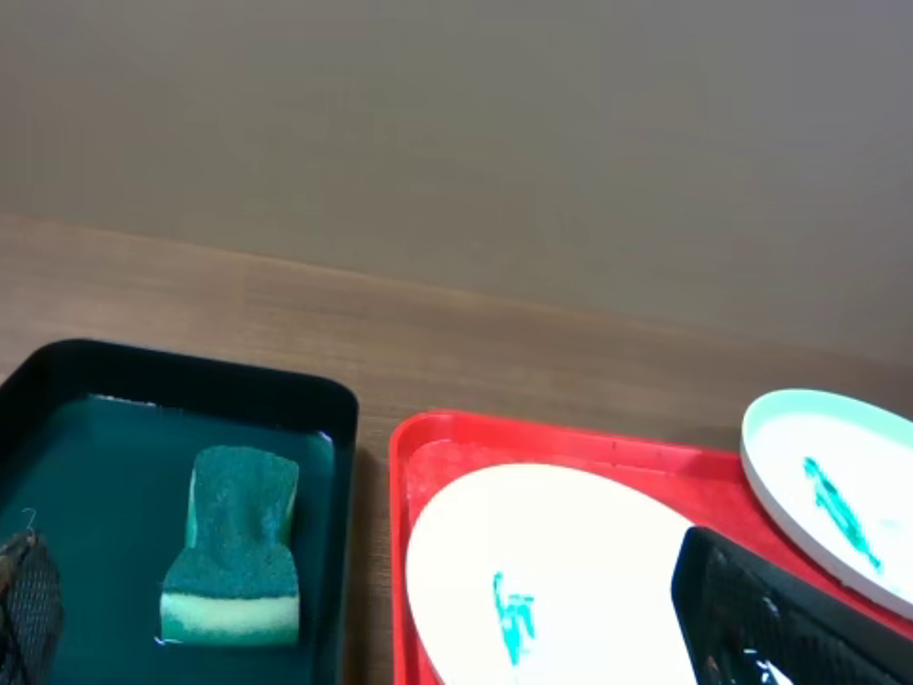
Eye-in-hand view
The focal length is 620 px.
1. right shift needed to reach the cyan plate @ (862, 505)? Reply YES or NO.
YES
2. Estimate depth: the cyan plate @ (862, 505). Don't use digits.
thirty-nine centimetres
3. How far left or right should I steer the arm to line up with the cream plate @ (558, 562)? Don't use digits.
right ten centimetres
